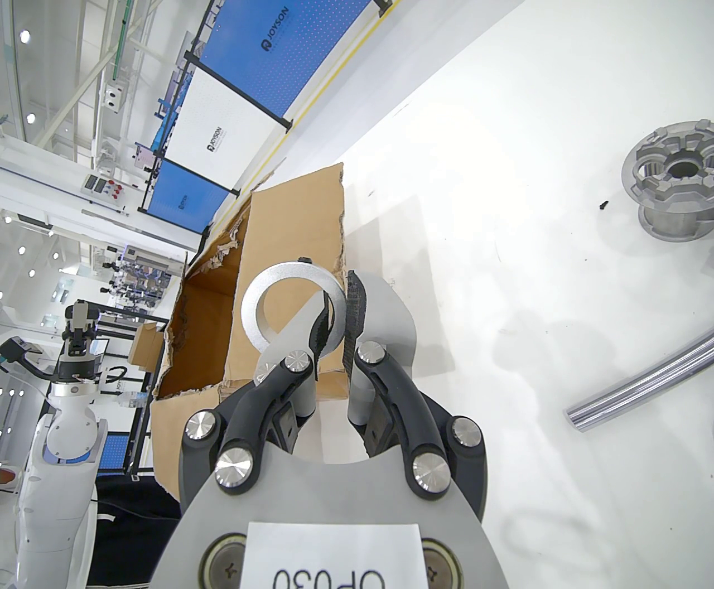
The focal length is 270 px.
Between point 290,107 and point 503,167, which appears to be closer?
point 503,167

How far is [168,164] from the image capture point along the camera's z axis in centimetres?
350.5

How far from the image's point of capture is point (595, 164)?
20.0cm

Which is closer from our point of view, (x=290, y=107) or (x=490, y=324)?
(x=490, y=324)

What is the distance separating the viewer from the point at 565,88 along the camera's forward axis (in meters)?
0.234

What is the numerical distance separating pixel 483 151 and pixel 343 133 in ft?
6.658

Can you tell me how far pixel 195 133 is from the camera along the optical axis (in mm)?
3167

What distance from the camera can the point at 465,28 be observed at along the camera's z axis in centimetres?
131.4

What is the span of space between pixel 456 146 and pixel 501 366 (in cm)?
25.8

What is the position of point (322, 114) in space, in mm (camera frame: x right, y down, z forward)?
(-189, -1553, 2430)

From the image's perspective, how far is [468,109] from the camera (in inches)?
12.59

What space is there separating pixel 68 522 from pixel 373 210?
709 mm

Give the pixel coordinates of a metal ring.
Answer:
[251,317]

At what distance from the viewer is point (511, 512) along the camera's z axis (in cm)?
17.5

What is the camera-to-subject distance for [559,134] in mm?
228

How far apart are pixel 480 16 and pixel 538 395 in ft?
6.204

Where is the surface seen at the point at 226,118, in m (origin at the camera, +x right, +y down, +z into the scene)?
(-1.324, -1.874, 3.004)

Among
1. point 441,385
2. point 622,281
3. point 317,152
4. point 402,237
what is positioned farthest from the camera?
point 317,152
